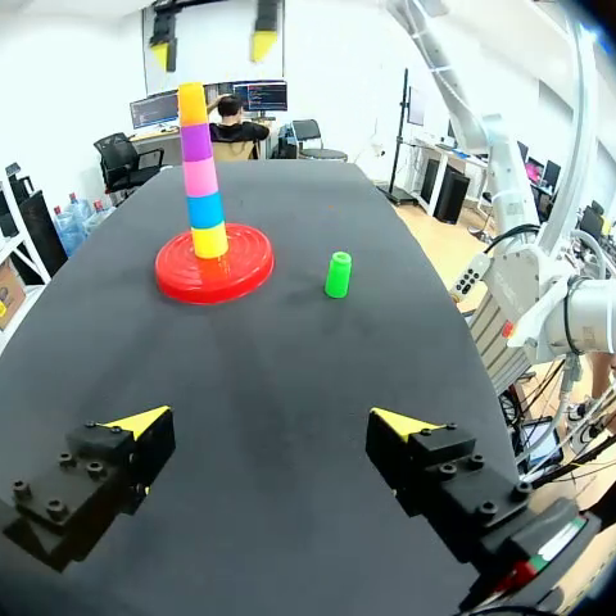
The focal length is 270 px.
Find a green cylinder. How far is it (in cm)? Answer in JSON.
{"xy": [338, 279], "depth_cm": 31.3}
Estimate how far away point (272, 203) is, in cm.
53.7
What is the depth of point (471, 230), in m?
2.29
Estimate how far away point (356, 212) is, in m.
0.52
